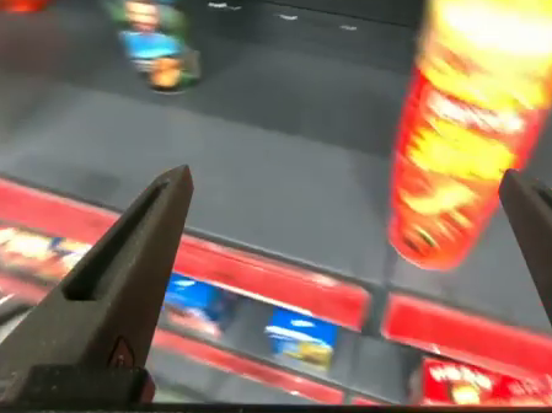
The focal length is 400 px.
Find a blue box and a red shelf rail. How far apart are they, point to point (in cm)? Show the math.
Blue box: at (301, 334), depth ~ 55.7 cm
Red shelf rail: at (312, 293), depth ~ 35.1 cm
Difference across the image ~ 11.1 cm
Depth difference = 55.7 - 35.1 = 20.6 cm
Total distance = sqrt(difference across the image**2 + depth difference**2) = sqrt(11.1**2 + 20.6**2) = 23.4 cm
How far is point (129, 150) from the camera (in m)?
0.406
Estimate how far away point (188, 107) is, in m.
0.443
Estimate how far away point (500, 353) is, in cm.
32.0
